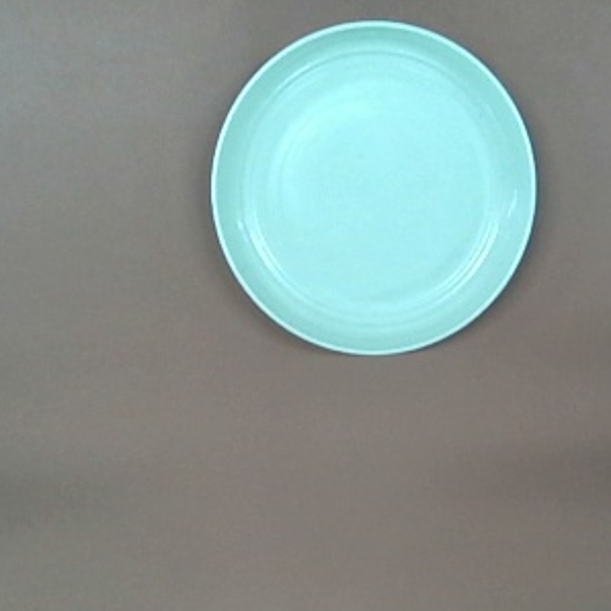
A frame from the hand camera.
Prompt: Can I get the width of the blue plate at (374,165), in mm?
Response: 197 millimeters

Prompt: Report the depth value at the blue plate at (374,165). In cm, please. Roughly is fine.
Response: 50 centimeters

